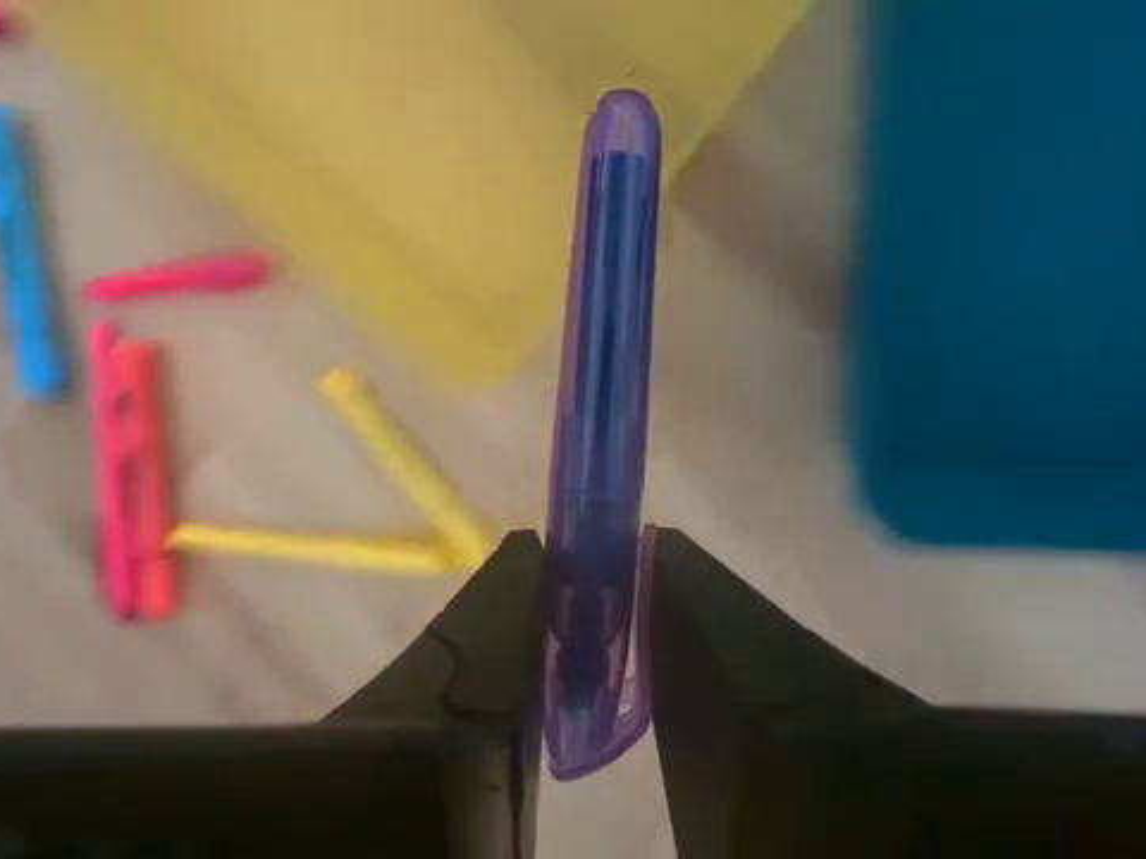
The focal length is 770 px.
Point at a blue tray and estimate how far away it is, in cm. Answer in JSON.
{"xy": [1070, 342], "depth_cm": 26.3}
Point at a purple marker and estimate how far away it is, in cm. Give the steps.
Location: (598, 552)
Edges: (555, 434), (645, 436)
Span in the image = √((645 − 555)² + (436 − 434)²) = 90 px
Physical span ≈ 1.2 cm
Distance = focal length × physical span ÷ span in the image = 770 × 1.2 ÷ 90 = 10.3 cm
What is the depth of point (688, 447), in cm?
29.5
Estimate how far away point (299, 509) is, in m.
0.333
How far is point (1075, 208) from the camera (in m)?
0.256
